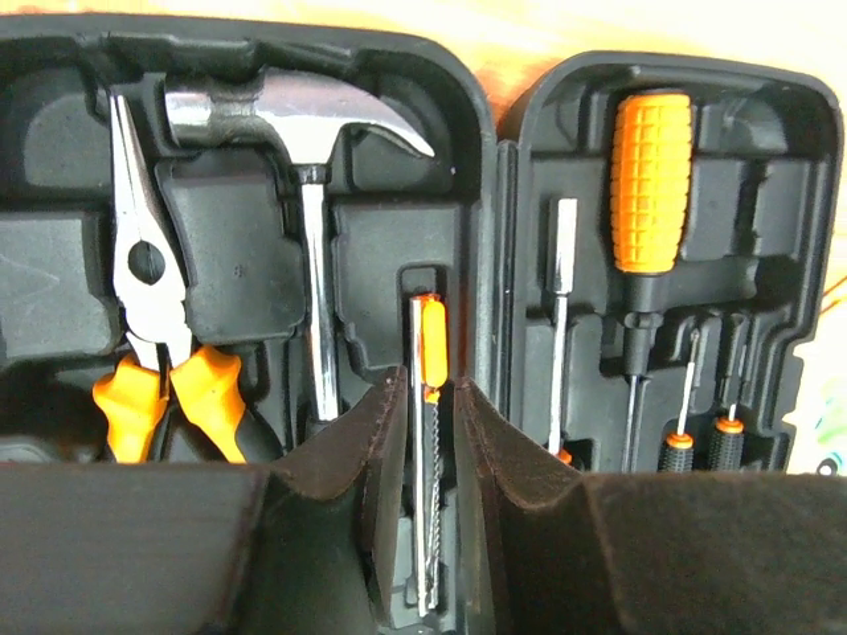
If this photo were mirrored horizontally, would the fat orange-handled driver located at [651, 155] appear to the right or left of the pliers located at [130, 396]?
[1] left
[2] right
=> [1] left
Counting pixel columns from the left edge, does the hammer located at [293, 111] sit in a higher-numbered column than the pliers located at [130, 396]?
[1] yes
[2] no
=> [1] yes
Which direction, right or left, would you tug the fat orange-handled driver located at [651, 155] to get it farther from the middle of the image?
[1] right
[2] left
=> [1] right
